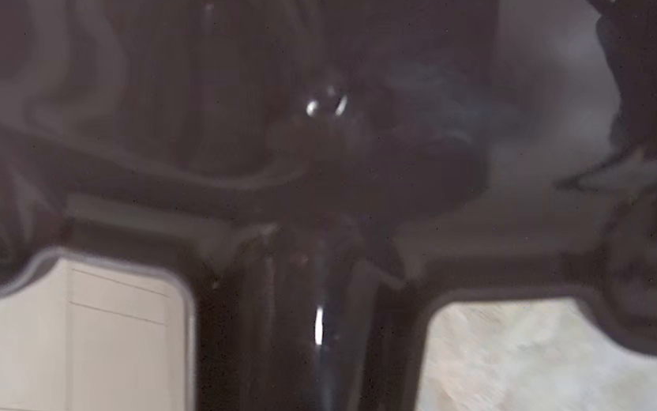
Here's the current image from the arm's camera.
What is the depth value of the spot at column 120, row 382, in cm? Roughly 51.0cm.
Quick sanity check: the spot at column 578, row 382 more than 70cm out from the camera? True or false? False.
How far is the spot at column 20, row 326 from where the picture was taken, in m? Looks like 0.463m.
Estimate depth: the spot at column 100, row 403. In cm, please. About 48.1cm from the camera.
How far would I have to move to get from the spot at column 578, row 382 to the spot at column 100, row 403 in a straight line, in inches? I'd say 16.5in.
